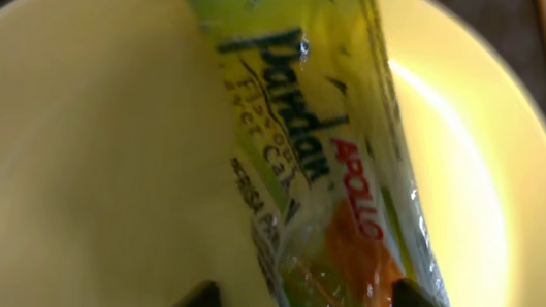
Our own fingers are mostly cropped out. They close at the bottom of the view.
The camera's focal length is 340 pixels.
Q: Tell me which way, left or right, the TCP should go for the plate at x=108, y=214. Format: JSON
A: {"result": "left"}
